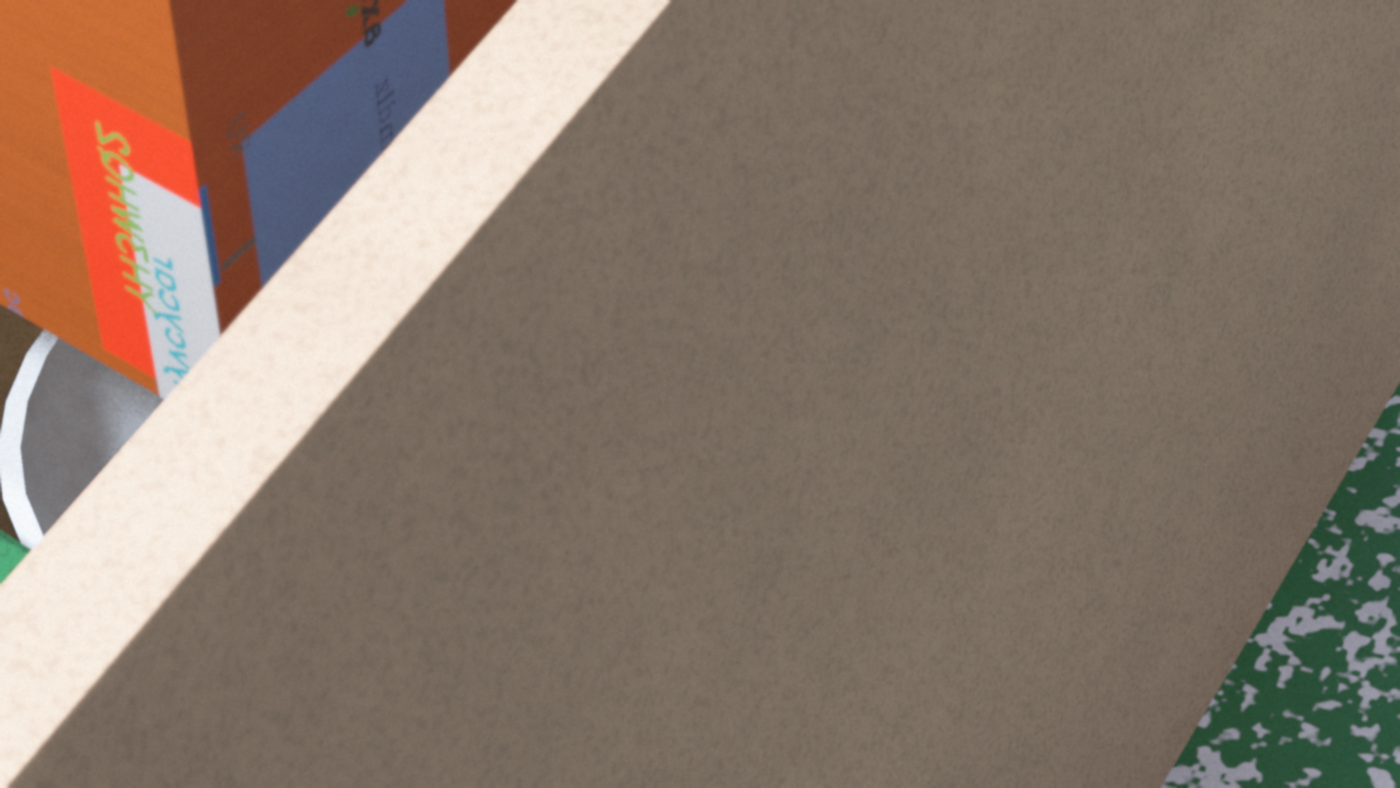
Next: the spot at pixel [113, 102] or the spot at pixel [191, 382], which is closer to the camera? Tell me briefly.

Pretty sure it's the spot at pixel [191, 382].

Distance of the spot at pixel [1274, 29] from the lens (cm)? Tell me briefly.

49.5 cm.

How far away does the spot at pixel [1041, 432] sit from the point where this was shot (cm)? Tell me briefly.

The depth is 45.9 cm.

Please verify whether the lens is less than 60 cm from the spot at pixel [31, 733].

Yes.

